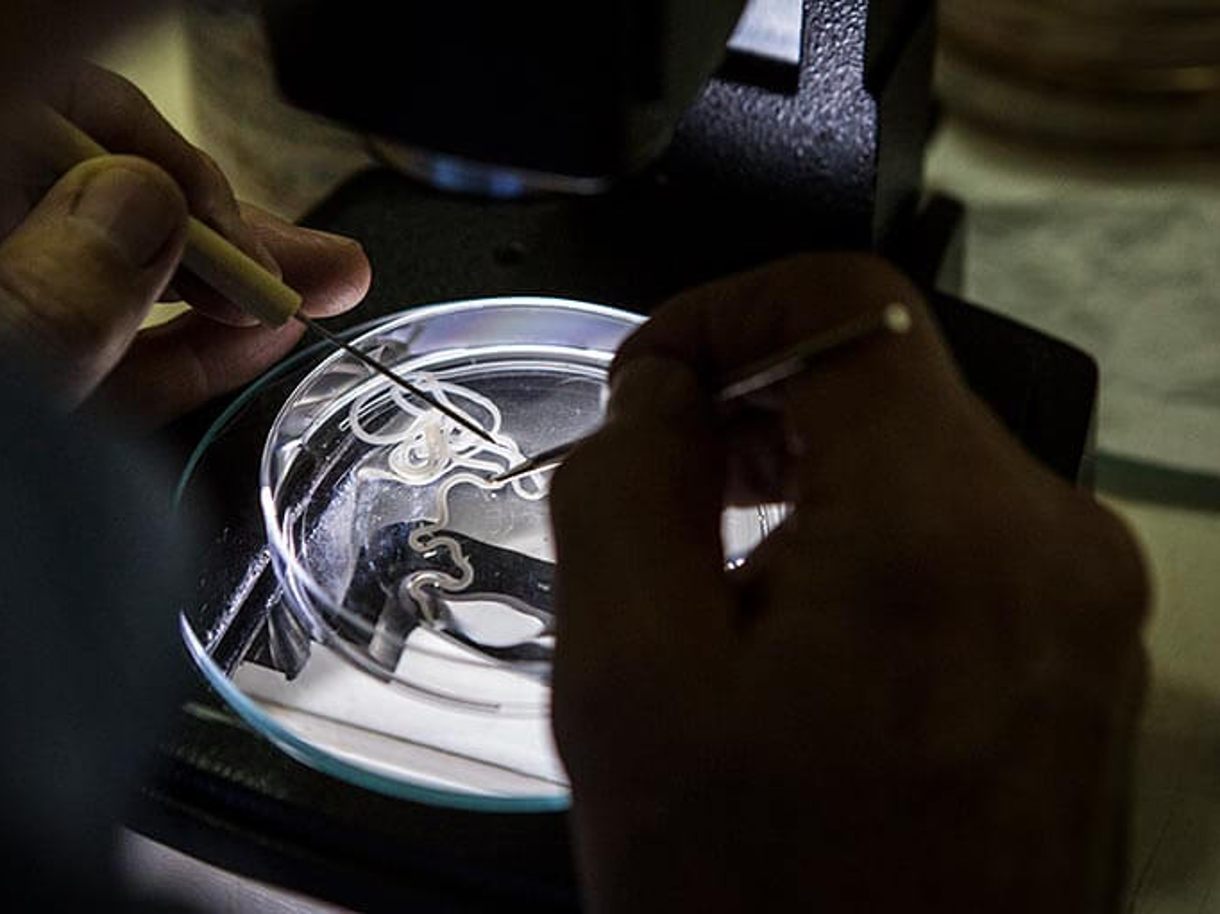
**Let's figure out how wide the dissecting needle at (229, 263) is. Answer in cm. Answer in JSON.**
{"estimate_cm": 0.7}

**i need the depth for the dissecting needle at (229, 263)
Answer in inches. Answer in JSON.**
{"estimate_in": 16.6}

